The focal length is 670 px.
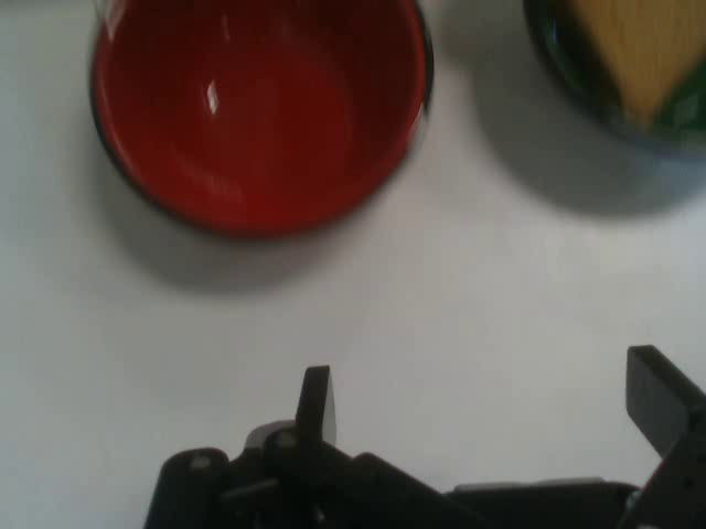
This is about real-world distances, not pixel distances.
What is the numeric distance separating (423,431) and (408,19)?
0.627ft

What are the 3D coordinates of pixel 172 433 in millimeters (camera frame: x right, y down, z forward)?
(-85, 80, 316)

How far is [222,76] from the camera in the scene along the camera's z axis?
34.2 cm

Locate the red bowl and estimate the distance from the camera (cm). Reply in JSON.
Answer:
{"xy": [259, 109], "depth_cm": 34.3}

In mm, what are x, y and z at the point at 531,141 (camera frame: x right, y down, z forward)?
(93, -64, 351)

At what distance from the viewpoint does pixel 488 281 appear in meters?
0.335

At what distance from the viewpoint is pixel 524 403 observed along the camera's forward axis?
322 millimetres

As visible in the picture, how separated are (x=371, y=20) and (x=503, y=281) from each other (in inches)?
5.62

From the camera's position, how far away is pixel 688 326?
13.05 inches

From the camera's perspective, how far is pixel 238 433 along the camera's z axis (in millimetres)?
315

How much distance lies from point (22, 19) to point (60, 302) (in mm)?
157

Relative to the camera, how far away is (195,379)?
12.67 inches

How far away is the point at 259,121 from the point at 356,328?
11.7cm

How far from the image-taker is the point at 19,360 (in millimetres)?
322

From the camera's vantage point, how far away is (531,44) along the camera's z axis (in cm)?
35.8
